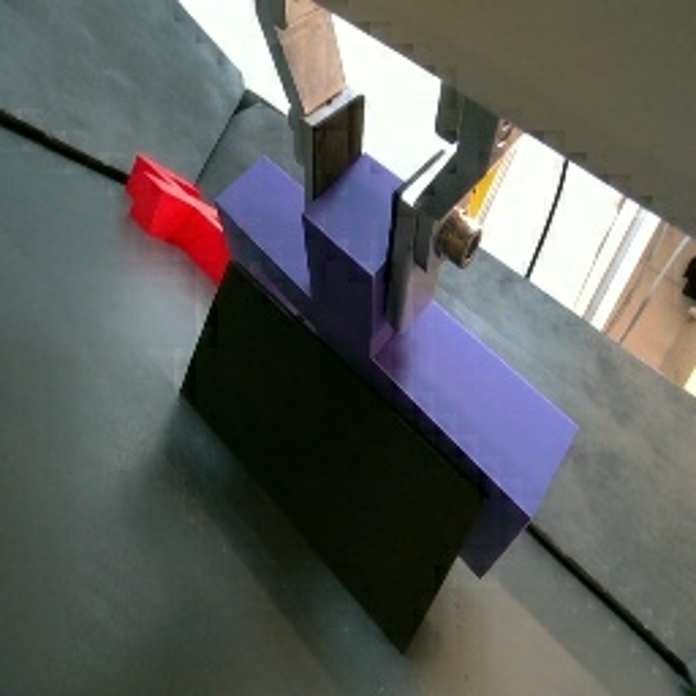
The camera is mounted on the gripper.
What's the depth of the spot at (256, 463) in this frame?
16.6cm.
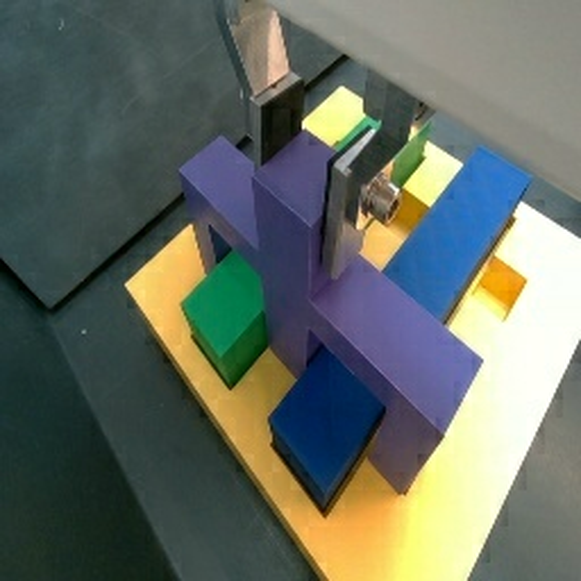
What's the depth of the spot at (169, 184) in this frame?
33.8cm.
